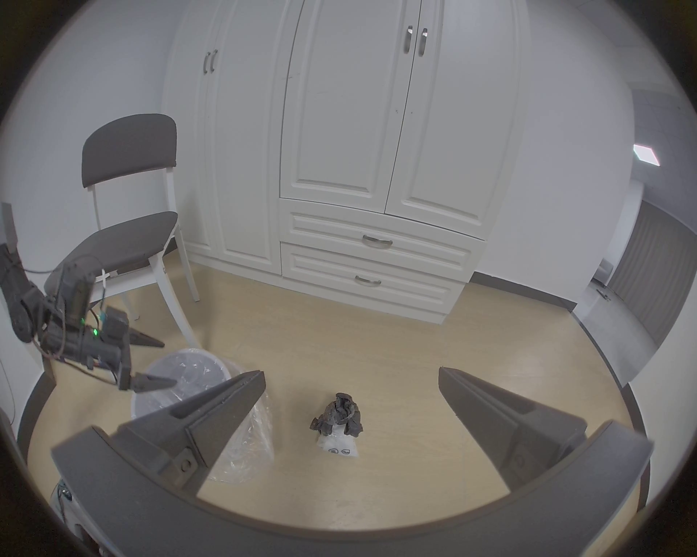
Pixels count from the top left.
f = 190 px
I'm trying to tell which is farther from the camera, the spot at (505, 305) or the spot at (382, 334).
the spot at (505, 305)

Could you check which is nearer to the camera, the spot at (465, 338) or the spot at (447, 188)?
the spot at (447, 188)

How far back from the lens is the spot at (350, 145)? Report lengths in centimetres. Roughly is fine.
53 cm

